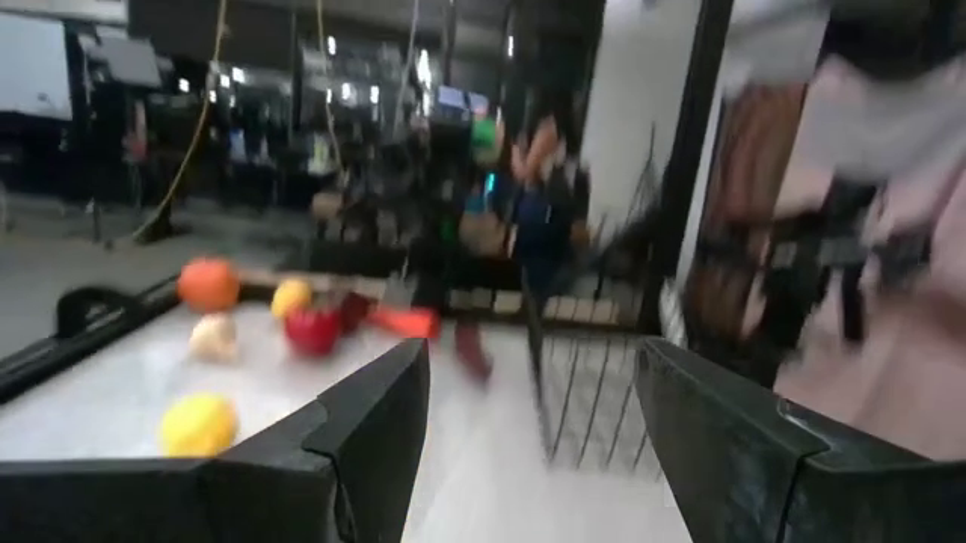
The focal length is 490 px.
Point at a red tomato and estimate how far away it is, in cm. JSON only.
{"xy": [313, 326], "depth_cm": 58.3}
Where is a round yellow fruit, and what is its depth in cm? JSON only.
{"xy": [199, 424], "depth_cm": 36.4}
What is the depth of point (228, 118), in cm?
430.9
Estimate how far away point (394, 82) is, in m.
4.470
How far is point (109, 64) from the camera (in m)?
4.064
